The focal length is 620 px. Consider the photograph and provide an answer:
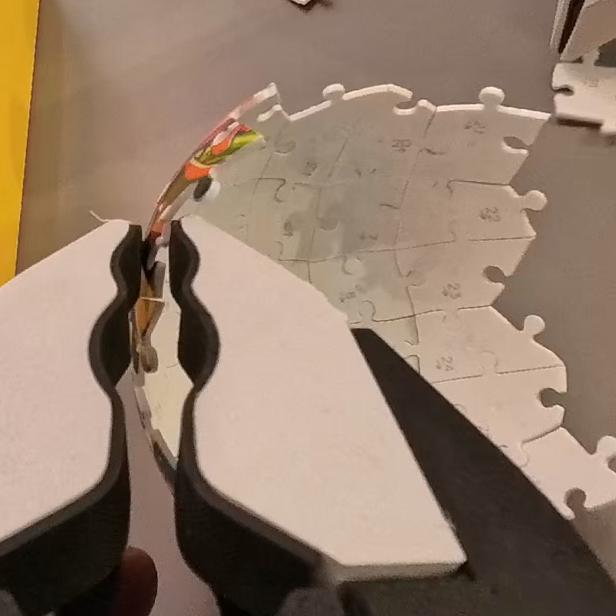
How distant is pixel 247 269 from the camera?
10.7cm

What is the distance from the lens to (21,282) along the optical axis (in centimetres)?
9.4

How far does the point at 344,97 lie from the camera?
17.2 cm

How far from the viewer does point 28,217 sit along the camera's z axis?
0.257 meters

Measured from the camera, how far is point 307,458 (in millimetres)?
77

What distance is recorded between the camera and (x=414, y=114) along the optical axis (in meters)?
0.179

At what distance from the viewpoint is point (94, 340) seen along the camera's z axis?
0.286 ft

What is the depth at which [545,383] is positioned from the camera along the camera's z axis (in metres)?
0.200
